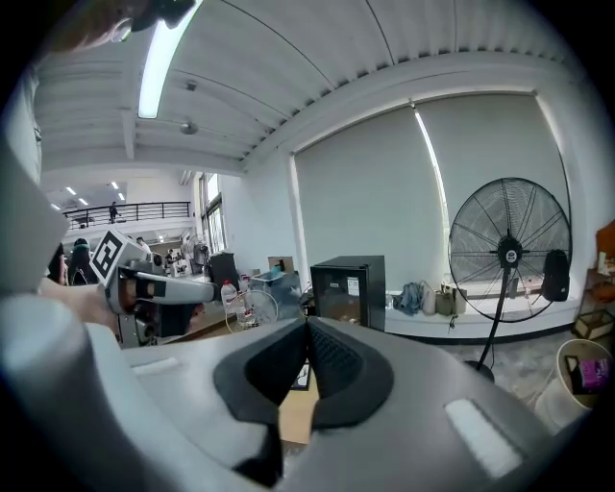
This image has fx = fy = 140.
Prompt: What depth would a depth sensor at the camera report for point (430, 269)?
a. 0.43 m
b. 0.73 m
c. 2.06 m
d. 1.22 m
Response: d

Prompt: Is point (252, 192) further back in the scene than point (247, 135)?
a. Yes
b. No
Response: a

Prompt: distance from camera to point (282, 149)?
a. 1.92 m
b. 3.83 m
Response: a

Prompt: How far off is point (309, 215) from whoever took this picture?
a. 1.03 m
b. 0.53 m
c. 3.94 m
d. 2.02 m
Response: d

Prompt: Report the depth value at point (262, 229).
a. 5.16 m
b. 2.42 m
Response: b

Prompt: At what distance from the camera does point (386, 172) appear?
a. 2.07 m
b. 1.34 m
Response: b

